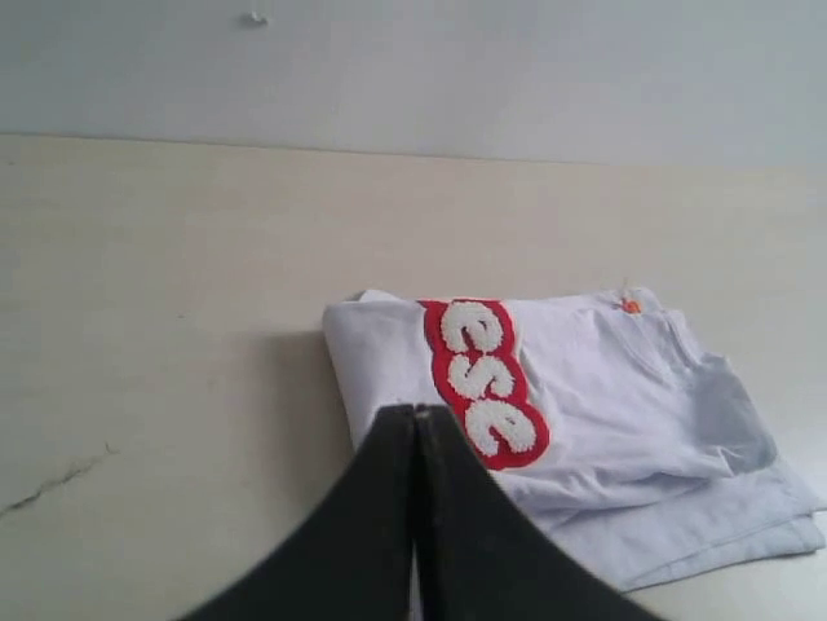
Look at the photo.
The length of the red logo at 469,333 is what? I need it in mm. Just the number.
118

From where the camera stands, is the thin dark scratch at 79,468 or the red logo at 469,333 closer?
thin dark scratch

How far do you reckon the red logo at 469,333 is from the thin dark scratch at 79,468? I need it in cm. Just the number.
24.8

